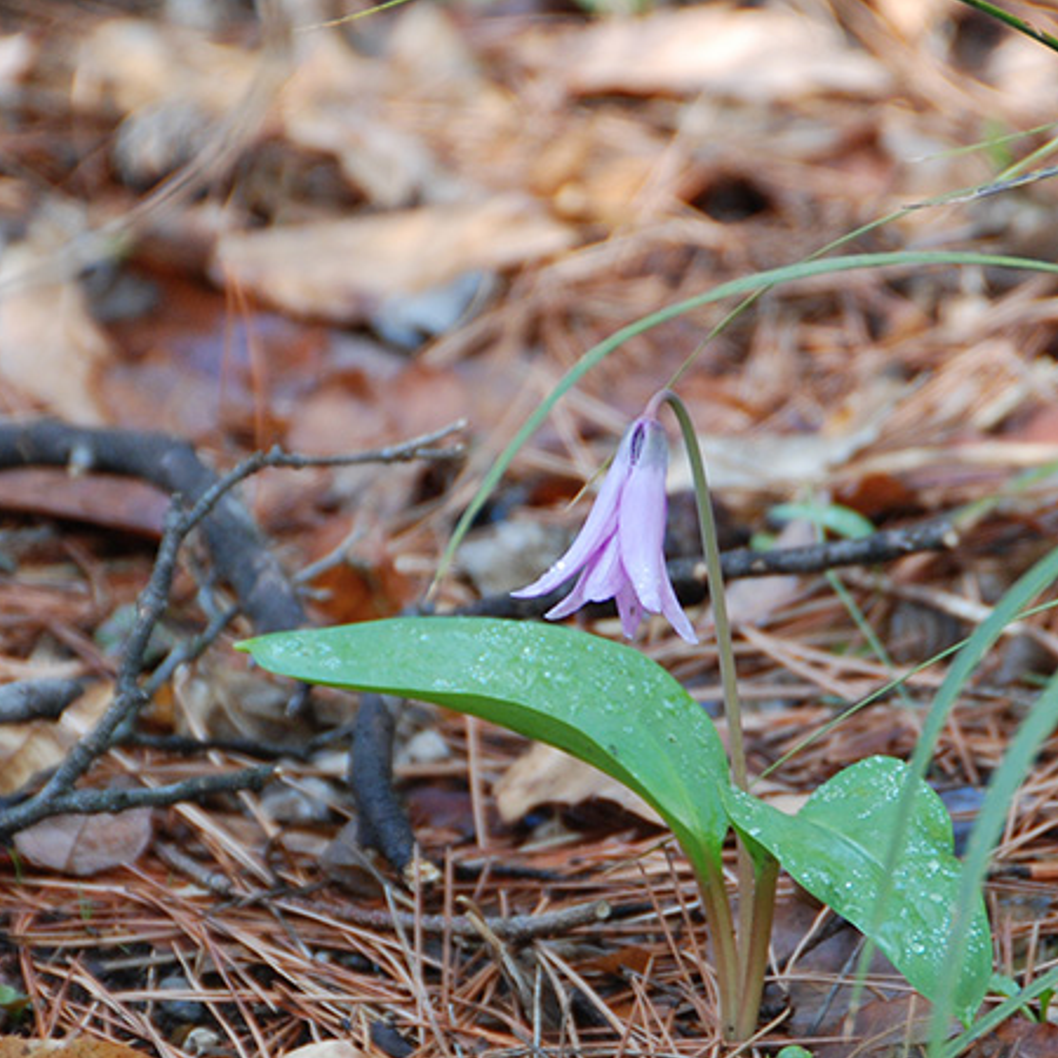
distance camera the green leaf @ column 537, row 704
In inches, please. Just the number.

14.9

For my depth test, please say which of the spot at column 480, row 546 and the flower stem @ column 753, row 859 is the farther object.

spot at column 480, row 546

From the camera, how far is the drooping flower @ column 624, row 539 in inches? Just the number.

15.7

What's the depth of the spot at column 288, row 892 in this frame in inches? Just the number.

18.2

